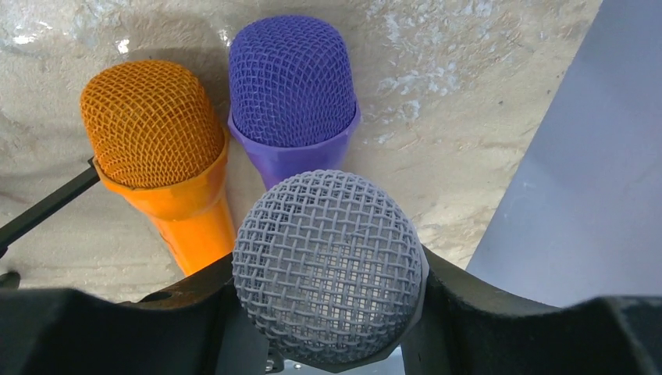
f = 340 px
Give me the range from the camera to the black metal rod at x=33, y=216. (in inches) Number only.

5.2

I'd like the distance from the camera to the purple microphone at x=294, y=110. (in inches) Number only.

4.3

